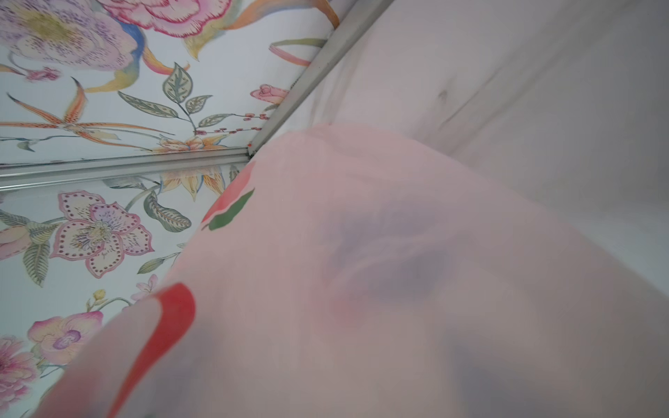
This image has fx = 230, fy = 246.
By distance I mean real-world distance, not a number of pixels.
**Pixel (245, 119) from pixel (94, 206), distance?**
351 millimeters

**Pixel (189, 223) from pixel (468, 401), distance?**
602 millimeters

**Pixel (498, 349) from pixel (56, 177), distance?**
679 millimeters

